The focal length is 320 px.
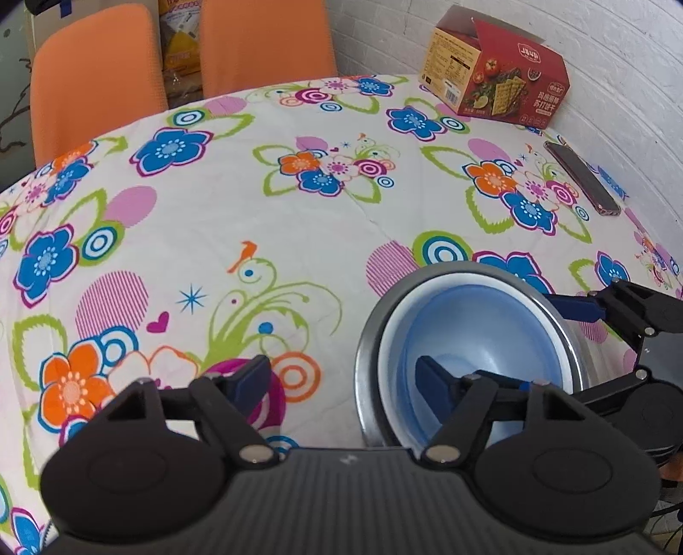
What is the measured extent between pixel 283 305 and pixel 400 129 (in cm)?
27.0

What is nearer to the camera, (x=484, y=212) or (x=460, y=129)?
(x=484, y=212)

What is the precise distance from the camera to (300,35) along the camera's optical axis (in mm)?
666

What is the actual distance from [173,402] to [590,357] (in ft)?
0.984

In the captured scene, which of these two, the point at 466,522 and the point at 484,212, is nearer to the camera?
the point at 466,522

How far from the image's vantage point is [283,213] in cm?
24.4

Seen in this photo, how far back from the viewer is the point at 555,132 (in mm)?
476

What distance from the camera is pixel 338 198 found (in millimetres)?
263

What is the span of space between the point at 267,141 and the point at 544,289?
11.99 inches

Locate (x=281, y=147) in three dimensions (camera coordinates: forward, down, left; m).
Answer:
(0.292, -0.136, 0.071)

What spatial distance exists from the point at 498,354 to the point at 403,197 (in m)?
0.163

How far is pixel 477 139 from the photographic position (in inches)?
14.87

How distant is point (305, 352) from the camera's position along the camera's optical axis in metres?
0.187

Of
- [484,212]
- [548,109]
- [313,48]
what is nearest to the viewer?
[484,212]

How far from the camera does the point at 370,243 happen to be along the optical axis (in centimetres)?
24.1

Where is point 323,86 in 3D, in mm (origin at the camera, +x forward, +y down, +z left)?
(393, -285, 42)

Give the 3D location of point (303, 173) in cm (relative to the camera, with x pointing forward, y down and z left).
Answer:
(27.5, -10.0, 4.4)

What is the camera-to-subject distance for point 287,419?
163mm

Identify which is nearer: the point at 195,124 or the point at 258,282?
the point at 258,282

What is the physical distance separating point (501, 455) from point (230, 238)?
0.720 feet

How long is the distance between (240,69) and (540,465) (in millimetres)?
898

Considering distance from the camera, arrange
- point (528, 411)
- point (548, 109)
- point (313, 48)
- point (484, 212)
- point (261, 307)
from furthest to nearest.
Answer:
point (313, 48) > point (548, 109) > point (484, 212) > point (261, 307) > point (528, 411)

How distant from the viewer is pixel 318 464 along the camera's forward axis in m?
0.054
